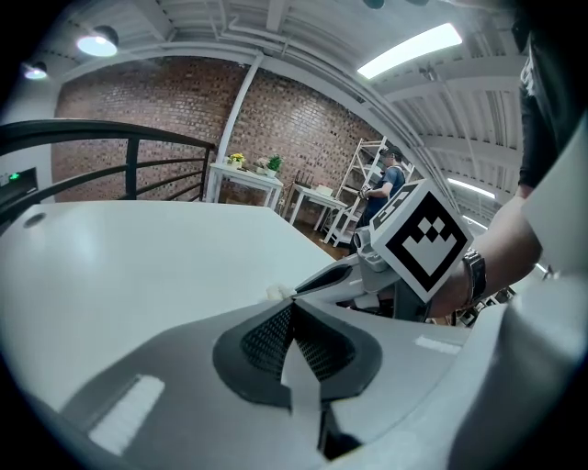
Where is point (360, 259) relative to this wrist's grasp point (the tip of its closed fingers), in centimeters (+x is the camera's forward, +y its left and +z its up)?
(2.7, -5.9, 2.7)

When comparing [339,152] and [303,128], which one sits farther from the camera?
[339,152]

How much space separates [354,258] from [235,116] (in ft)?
7.553

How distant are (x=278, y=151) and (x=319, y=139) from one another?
712mm

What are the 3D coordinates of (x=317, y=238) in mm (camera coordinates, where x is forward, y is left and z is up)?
(2556, -392, -68)

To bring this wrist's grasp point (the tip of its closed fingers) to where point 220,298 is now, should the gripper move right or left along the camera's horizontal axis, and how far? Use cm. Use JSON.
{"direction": "left", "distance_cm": 10.5}

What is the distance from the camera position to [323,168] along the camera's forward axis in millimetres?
2316

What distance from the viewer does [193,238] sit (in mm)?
228

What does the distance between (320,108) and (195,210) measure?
256.0 centimetres

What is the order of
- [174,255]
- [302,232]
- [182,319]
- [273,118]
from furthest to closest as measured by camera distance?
[302,232], [273,118], [174,255], [182,319]

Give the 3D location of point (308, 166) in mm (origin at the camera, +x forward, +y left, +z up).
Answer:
(2233, -204, 1165)

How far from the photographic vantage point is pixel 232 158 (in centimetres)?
144.3

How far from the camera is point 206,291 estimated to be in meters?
0.156

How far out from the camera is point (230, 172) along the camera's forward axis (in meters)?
1.253

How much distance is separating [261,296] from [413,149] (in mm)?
4108

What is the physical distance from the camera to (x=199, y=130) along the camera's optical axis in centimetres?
152.0

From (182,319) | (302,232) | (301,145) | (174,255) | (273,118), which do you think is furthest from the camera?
(302,232)

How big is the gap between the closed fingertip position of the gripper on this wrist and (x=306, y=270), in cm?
17.1

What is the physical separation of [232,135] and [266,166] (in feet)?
2.901

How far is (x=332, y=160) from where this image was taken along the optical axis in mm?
2276

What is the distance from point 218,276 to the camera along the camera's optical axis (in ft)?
0.607

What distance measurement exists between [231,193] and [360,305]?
2.363m

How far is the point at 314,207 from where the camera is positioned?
269.0 cm

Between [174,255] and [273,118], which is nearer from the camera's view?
[174,255]

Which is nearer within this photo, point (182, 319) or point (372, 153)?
point (182, 319)

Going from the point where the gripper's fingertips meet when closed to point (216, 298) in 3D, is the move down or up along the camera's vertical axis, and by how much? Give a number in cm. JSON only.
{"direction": "down", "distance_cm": 2.9}

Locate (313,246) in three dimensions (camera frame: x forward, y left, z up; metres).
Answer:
(0.376, -0.048, -0.033)
